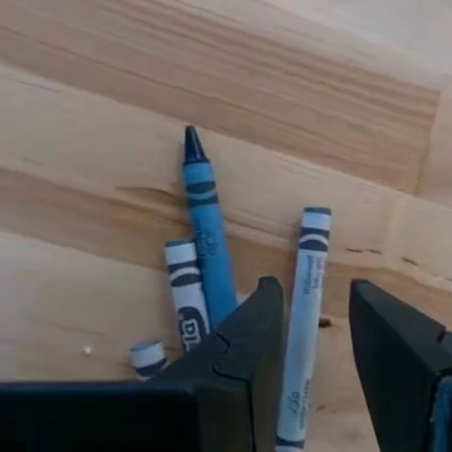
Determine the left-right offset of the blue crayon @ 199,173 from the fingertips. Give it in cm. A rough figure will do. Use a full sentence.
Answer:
Lining my fingers up with the blue crayon @ 199,173 takes a sideways move of 3 centimetres to the left.
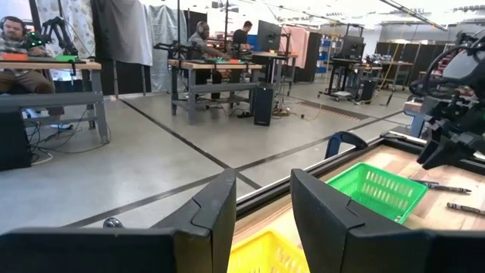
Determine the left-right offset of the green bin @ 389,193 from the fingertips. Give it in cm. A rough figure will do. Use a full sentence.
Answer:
Lining my fingers up with the green bin @ 389,193 takes a sideways move of 25 centimetres to the right.
